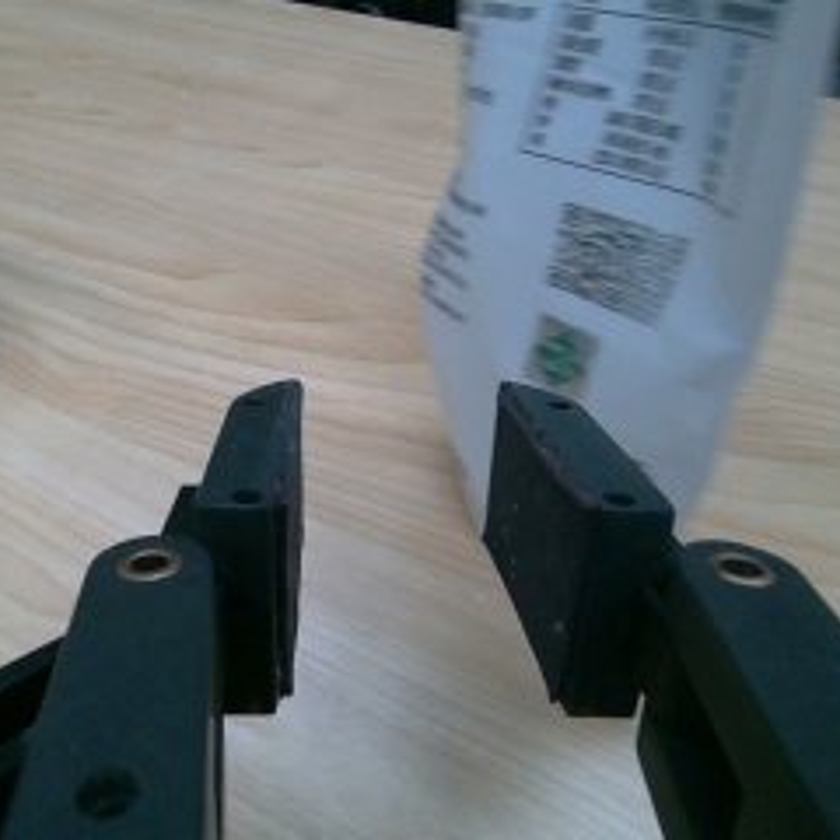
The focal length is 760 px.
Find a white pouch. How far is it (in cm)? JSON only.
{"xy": [642, 99], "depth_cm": 11.5}
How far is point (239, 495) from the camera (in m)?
0.077
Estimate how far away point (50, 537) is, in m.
0.174
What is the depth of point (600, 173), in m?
0.122
